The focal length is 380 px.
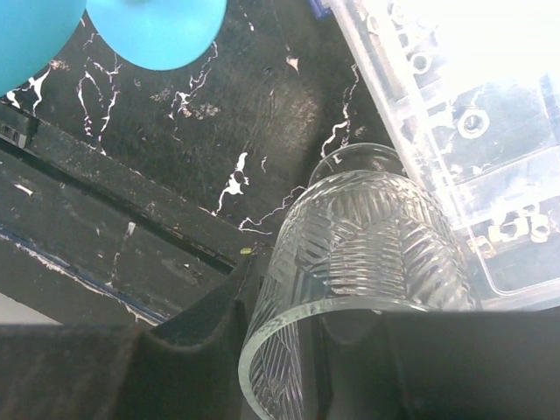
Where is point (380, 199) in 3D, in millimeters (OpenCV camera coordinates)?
(35, -4, 131)

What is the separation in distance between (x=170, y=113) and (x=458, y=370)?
7.82 inches

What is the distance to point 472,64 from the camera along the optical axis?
13.7 cm

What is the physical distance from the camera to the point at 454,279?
104 mm

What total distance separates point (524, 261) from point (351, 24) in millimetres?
119

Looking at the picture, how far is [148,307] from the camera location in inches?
10.60

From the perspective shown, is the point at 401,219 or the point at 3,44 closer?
the point at 3,44

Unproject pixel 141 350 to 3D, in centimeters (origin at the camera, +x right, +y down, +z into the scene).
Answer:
(-1.5, 1.5, 4.1)

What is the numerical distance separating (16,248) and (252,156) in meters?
0.192

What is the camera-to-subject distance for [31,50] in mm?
89

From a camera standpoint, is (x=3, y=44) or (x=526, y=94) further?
(x=526, y=94)

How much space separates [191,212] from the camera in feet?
0.758

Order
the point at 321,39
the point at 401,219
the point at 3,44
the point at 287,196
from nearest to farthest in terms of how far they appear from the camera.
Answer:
the point at 3,44, the point at 401,219, the point at 321,39, the point at 287,196

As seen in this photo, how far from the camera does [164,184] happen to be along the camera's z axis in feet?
0.733

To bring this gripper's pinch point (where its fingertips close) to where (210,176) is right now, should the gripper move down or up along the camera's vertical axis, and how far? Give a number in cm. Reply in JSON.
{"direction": "up", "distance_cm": 4.0}

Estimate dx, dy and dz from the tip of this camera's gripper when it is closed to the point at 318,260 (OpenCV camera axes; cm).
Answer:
(1.2, -0.6, -4.2)

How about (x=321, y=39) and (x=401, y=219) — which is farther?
(x=321, y=39)

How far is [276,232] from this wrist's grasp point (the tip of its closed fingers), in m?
0.073

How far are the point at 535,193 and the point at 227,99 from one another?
0.478ft

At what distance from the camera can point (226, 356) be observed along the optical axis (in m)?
0.089

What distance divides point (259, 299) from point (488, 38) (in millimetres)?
118

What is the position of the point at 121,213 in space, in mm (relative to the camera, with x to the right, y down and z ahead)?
(-102, 3, 244)

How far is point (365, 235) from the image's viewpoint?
0.373ft

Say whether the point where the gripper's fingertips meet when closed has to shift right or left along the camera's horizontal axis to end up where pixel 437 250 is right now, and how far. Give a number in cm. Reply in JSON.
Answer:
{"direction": "right", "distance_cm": 4.8}

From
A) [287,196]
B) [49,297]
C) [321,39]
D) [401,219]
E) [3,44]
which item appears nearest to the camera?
[3,44]

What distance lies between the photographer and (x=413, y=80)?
138mm

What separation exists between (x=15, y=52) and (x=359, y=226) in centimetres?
9.8
